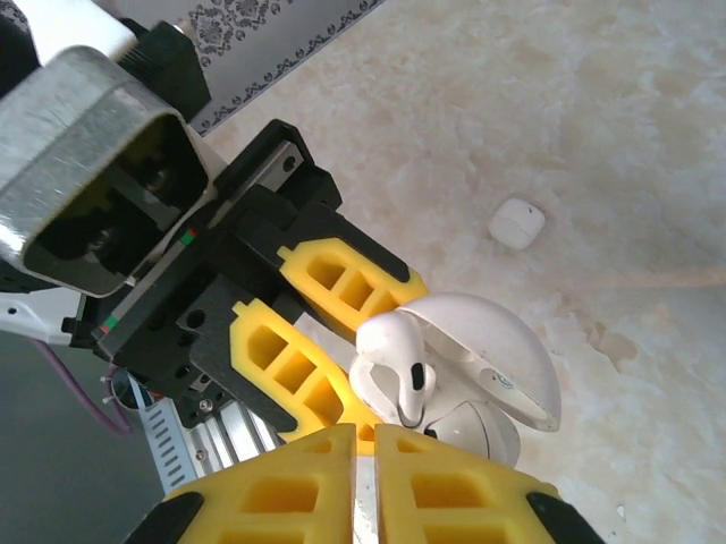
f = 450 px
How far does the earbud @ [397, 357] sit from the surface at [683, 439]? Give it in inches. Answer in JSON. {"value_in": 13.9}
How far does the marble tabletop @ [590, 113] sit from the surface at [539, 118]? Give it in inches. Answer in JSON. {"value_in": 2.0}
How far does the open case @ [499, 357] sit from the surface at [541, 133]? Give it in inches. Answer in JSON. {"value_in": 16.9}
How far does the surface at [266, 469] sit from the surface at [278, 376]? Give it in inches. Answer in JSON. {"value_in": 2.2}
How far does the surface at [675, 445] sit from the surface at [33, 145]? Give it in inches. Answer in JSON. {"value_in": 16.9}
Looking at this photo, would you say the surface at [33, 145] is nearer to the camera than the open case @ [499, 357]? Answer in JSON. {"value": true}
